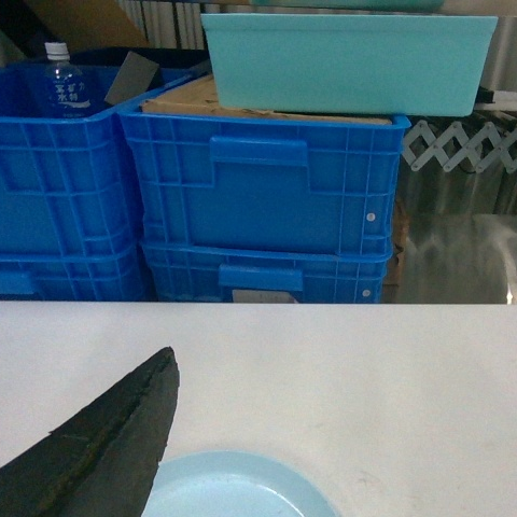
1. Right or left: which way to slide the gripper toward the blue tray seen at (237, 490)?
Left.
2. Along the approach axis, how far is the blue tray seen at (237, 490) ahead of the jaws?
About 0.110 metres.
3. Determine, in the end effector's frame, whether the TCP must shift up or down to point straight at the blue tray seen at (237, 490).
Down.
